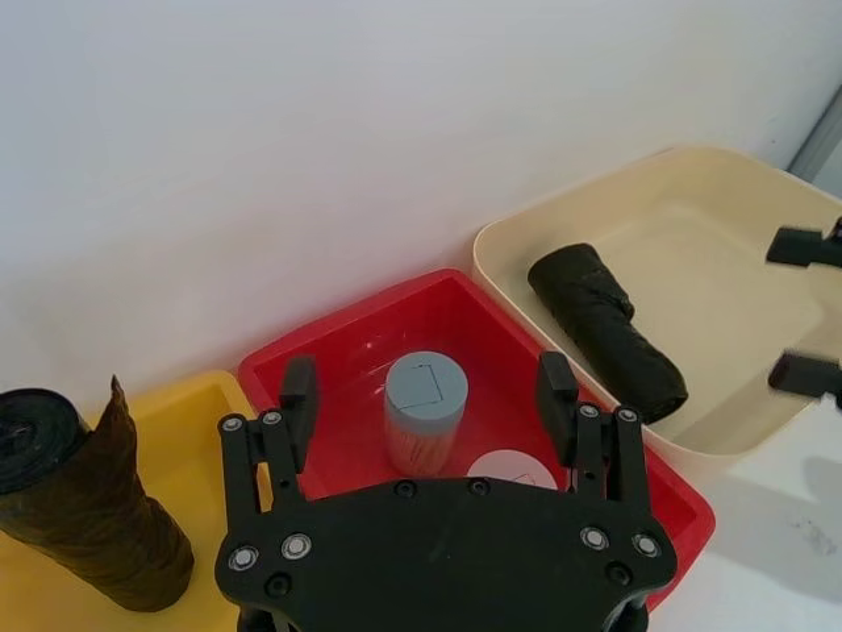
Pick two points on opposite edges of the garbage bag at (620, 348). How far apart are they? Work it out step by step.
Actual span ≈ 16.9 cm
Opposite edges: (552, 253), (669, 415)
Span in the image = √((669 - 552)² + (415 - 253)²) = 200 px
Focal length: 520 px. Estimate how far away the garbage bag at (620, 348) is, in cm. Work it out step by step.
Depth = focal length · actual span / span in the image = 520 · 16.9 / 200 = 43.9 cm
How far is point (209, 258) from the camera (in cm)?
30.2
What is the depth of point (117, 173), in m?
0.243
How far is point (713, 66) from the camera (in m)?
0.484
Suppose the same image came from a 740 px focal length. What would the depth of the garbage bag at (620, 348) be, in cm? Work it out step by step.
Depth = focal length · actual span / span in the image = 740 · 16.9 / 200 = 62.5 cm
